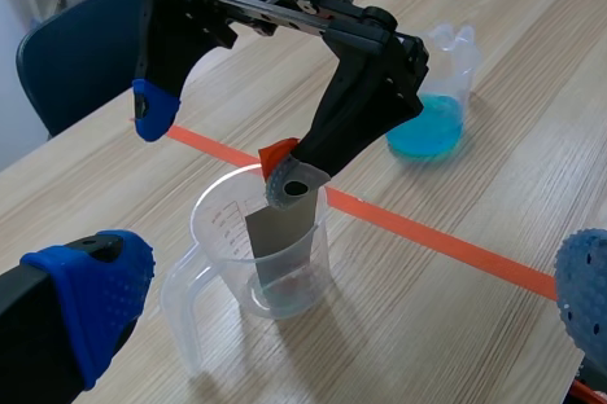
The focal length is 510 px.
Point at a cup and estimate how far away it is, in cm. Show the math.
Location: (279, 285)
Edge pixels: (203, 192), (277, 317)
Size in pixels = sqrt((277 - 203)^2 + (317 - 192)^2) = 145 px
Real size ≈ 10.6 cm
Depth = focal length * real size / size in pixels = 510 * 10.6 / 145 = 37.3 cm
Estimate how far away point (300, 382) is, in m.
0.347
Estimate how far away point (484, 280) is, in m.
0.379
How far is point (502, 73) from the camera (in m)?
0.565
